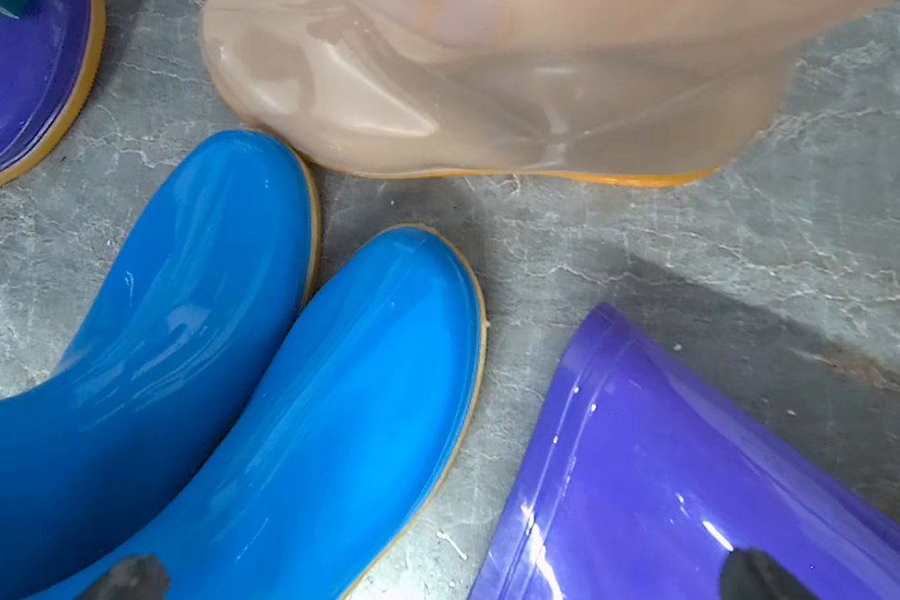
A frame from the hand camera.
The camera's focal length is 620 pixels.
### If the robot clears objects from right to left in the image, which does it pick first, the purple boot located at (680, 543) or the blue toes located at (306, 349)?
the purple boot

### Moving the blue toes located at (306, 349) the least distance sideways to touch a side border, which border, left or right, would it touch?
left

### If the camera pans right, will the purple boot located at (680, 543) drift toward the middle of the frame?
yes

